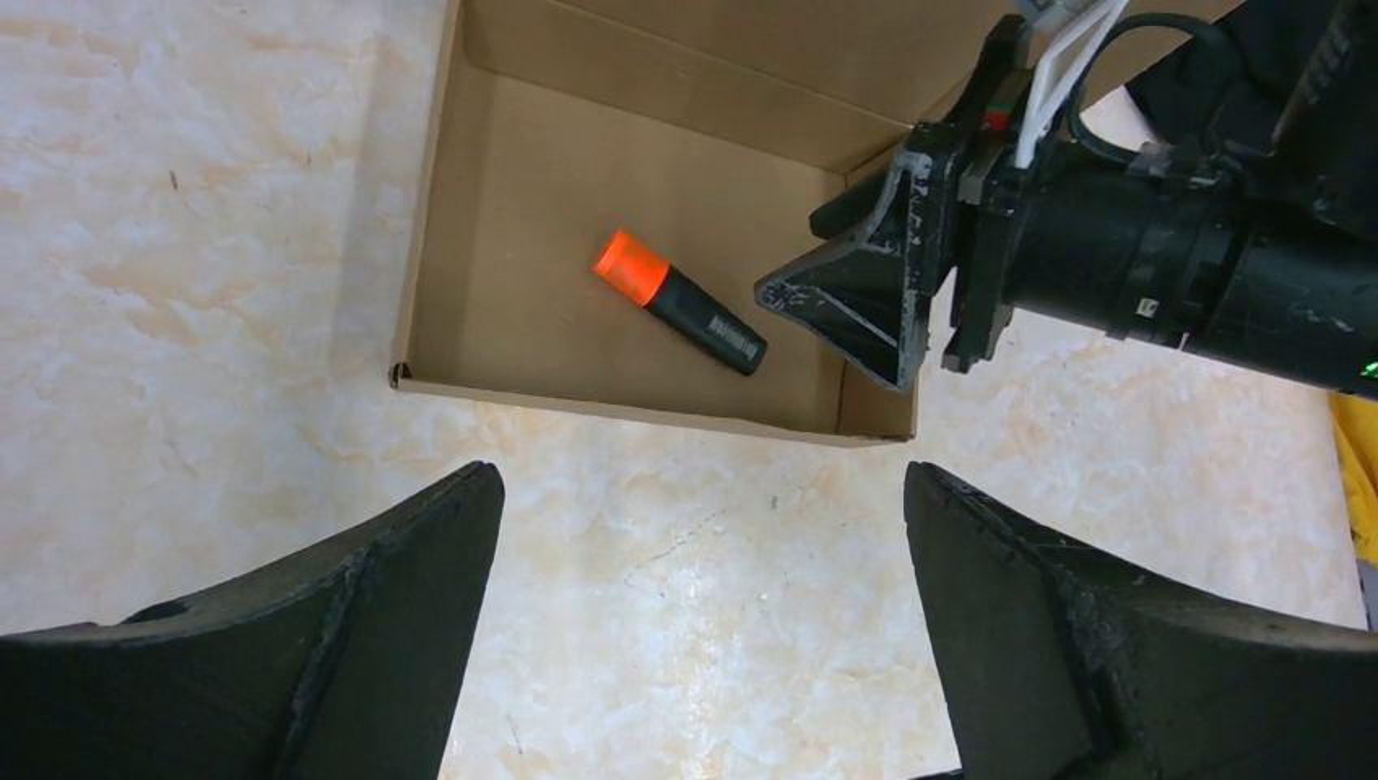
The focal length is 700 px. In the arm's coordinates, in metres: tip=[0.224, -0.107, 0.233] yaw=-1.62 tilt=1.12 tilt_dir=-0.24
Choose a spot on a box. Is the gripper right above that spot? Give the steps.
Box: pixel (671, 121)
Going straight down, the gripper lands at: (534, 518)
Error right in the picture ~ 0.065 m
Error up in the picture ~ 0.231 m
Picture right, in the arm's axes = (cos(yaw), sin(yaw)) = (cos(-1.62), sin(-1.62)) = (-0.049, -0.999)
Picture up, in the arm's axes = (-sin(yaw), cos(yaw)) = (0.999, -0.049)
Move = error right * picture right + error up * picture up = 0.065 * (-0.049, -0.999) + 0.231 * (0.999, -0.049) = (0.228, -0.076) m
New position = tip + move = (0.224, -0.107) + (0.228, -0.076) = (0.452, -0.183) m
Length of the move = sqrt(0.228**2 + (-0.076)**2) = 0.240 m
Lined up (within 0.02 m)? 0.240 >= 0.02, so no
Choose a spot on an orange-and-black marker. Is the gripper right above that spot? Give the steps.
Orange-and-black marker: pixel (634, 268)
Going straight down, the gripper lands at: (534, 518)
Error right in the picture ~ 0.039 m
Error up in the picture ~ 0.126 m
Picture right, in the arm's axes = (cos(yaw), sin(yaw)) = (cos(-1.62), sin(-1.62)) = (-0.049, -0.999)
Picture up, in the arm's axes = (-sin(yaw), cos(yaw)) = (0.999, -0.049)
Move = error right * picture right + error up * picture up = 0.039 * (-0.049, -0.999) + 0.126 * (0.999, -0.049) = (0.124, -0.045) m
New position = tip + move = (0.224, -0.107) + (0.124, -0.045) = (0.348, -0.152) m
Length of the move = sqrt(0.124**2 + (-0.045)**2) = 0.132 m
Lined up (within 0.02 m)? 0.132 >= 0.02, so no
